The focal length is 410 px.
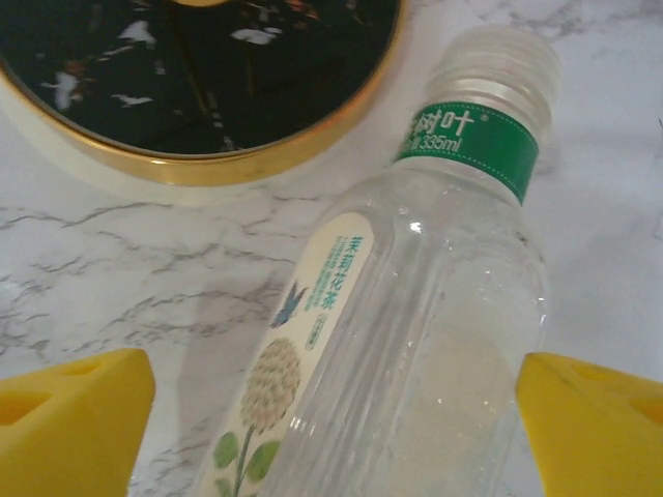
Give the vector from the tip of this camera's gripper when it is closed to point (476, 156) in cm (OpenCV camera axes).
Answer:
(3.9, -5.4, 1.4)

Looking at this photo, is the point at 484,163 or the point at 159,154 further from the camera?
the point at 159,154

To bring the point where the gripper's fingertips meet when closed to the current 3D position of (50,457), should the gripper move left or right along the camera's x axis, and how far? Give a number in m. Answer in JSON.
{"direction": "left", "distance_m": 0.045}

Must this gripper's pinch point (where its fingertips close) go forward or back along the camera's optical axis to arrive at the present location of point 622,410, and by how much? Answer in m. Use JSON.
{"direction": "back", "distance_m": 0.028}

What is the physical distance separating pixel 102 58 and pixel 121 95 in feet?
0.051

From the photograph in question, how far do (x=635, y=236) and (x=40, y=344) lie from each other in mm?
226

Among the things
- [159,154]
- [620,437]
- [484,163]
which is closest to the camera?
[620,437]

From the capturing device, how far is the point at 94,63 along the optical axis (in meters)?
0.134

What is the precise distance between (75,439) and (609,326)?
17.5 cm

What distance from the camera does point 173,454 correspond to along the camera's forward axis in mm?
130

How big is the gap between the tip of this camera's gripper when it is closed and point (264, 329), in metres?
0.052

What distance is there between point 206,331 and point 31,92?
0.096m

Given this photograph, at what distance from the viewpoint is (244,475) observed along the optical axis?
0.081 meters

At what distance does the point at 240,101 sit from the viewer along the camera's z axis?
13.7cm

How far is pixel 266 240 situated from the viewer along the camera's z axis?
148mm

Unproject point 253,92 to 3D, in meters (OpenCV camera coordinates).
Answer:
(-0.026, -0.053, 0.138)

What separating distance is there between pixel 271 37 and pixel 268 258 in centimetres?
7.8

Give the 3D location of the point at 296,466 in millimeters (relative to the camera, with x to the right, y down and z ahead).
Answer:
(-7, 44, 81)

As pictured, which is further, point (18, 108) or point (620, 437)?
point (18, 108)

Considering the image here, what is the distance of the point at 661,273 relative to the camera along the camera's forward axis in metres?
0.162

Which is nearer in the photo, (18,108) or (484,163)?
(484,163)

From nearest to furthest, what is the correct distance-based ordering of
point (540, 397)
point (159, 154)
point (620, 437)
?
point (620, 437) → point (540, 397) → point (159, 154)

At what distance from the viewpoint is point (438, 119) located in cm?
11.8

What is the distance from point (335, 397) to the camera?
8.5cm

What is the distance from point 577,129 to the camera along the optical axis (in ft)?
0.565

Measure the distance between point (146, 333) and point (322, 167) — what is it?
87 millimetres

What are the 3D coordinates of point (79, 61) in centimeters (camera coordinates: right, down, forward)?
(-8.3, -6.2, 13.3)
